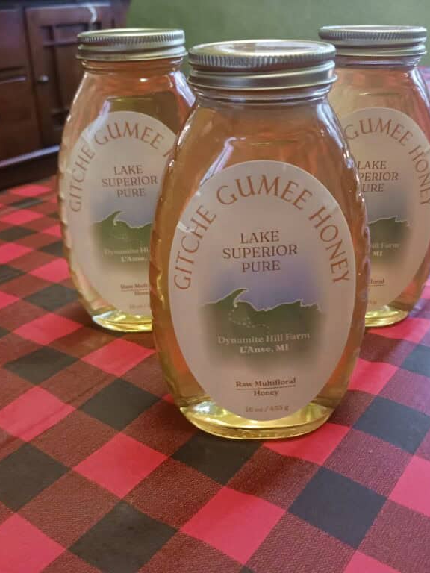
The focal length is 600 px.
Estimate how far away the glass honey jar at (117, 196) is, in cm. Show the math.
Endpoints: (150, 29), (102, 327)
True size: about 15.3 cm
Apparent size = sqrt((150 - 102)^2 + (327 - 29)^2) = 302 px
Depth = focal length * true size / apparent size = 600 * 15.3 / 302 = 30.4 cm
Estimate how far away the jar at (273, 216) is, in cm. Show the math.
Endpoints: (258, 39), (258, 439)
True size: about 15.2 cm
Apparent size = 439 - 39 = 400 px
Depth = focal length * true size / apparent size = 600 * 15.2 / 400 = 22.8 cm
